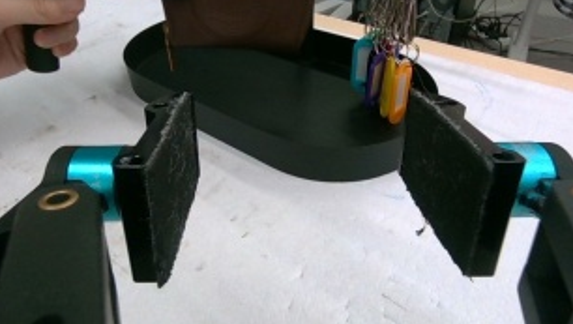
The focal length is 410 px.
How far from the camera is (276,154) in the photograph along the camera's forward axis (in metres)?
0.276

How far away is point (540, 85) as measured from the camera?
14.17 inches

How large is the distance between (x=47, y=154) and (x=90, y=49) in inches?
7.57

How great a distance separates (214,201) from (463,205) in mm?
196

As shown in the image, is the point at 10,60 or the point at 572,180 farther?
the point at 10,60

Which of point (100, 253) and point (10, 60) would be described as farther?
point (10, 60)

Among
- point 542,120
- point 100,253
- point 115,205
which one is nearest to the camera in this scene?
point 100,253

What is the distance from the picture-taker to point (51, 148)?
30.9 centimetres

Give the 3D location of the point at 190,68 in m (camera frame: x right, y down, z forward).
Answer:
(-0.097, -0.094, 0.400)

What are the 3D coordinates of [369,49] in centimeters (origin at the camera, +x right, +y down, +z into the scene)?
(6.2, -8.4, 30.2)

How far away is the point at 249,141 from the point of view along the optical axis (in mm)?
285

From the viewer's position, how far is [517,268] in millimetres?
221

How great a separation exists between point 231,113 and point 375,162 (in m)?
0.133

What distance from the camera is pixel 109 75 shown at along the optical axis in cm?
39.7

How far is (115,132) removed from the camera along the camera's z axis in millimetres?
325

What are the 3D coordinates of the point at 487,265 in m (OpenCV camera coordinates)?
(0.041, 0.021, 0.086)

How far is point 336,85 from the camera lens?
1.198ft

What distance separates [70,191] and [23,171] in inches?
10.49

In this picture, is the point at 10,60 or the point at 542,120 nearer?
the point at 10,60

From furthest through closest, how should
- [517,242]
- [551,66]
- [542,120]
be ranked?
[551,66] > [542,120] > [517,242]

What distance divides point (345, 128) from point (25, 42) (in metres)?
0.248

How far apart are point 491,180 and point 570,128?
0.293m

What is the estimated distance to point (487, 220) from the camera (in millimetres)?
82
